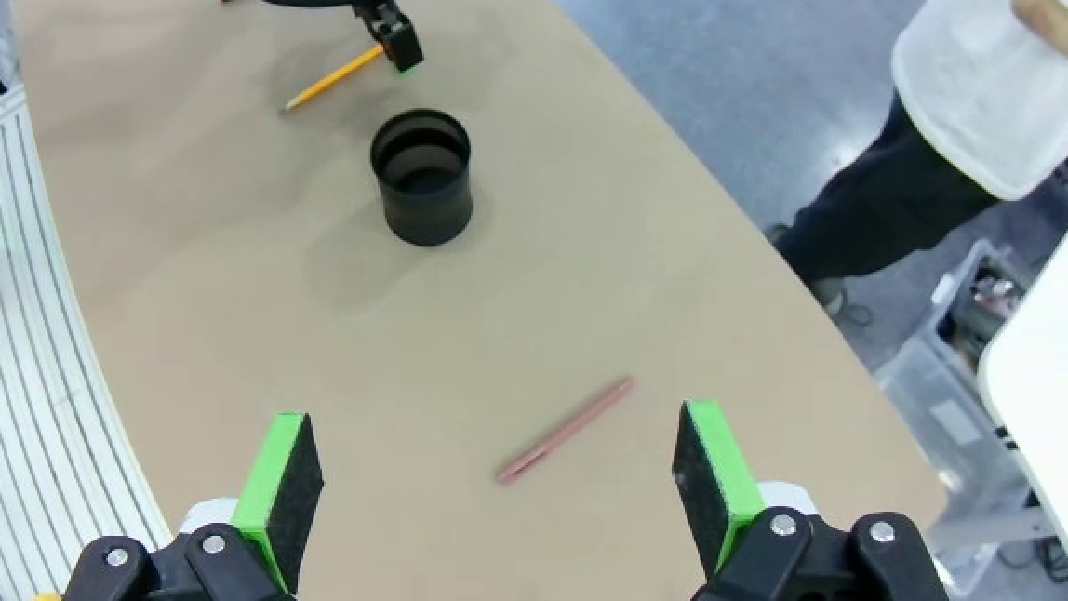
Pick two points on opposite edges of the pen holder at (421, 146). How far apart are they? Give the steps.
True size ≈ 11.8 cm
Edge pixels: (419, 110), (423, 244)
Size in the image = sqrt((423 - 419)^2 + (244 - 110)^2) = 134 px
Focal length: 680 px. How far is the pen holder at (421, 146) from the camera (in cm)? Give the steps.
Distance = focal length * true size / size in the image = 680 * 11.8 / 134 = 59.9 cm
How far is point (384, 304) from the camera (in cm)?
58.6
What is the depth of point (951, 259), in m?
1.613
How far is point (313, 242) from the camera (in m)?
0.609
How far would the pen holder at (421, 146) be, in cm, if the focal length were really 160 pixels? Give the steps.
Distance = focal length * true size / size in the image = 160 * 11.8 / 134 = 14.1 cm
